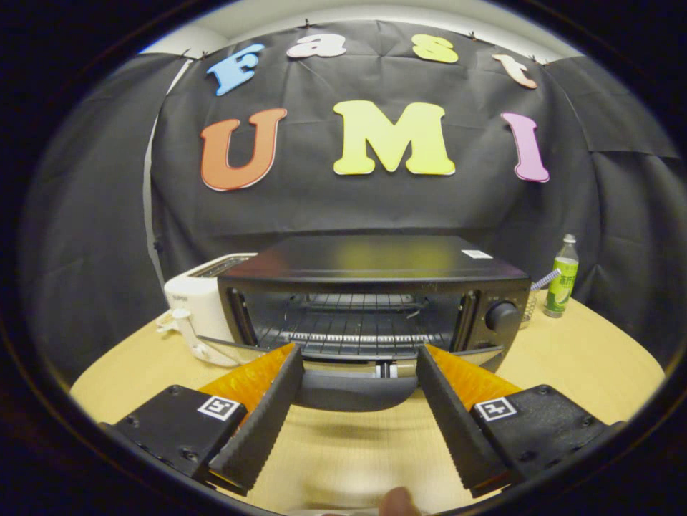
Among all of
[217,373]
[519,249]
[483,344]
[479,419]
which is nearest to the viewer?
[479,419]

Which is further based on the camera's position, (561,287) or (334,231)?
(334,231)

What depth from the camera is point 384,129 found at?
568mm

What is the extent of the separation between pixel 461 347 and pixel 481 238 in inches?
18.81

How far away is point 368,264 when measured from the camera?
0.744 feet

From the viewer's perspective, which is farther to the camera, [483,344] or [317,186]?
[317,186]

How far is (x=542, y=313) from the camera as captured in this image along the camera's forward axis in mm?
349

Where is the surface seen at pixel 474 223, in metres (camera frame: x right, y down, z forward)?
(0.349, -0.109, 0.554)

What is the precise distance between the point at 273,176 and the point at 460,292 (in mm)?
594

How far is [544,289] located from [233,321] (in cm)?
69.1

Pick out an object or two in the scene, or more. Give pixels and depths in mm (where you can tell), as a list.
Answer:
- wooden table [587,365]
- toaster oven [372,301]: 416 mm
- handle [353,393]
- green bottle [562,279]: 308 mm
- control knob [502,315]: 165 mm
- white toaster [204,308]: 256 mm

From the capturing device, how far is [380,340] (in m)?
0.31

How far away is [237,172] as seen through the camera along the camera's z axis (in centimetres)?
60.7

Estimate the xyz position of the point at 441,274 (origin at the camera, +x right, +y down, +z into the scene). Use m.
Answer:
(0.083, 0.015, 0.188)

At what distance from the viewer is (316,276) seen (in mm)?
198

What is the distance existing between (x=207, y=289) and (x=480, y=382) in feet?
0.96

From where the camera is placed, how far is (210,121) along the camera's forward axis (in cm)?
59.7

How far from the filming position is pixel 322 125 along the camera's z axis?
1.909 ft
